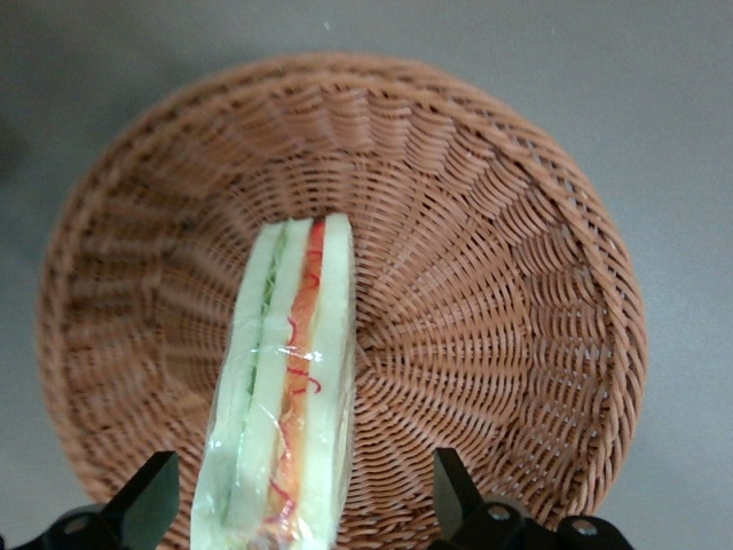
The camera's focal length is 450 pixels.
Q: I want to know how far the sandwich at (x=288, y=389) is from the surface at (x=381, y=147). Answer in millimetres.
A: approximately 126 mm
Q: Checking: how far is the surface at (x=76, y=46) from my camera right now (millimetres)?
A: approximately 241 mm
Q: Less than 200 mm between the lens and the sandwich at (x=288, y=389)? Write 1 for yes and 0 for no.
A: 1
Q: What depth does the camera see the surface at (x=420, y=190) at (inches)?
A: approximately 9.1 in
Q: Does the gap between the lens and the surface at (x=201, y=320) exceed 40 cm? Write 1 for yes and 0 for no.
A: 0
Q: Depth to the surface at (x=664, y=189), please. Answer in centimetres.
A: approximately 23.9 cm
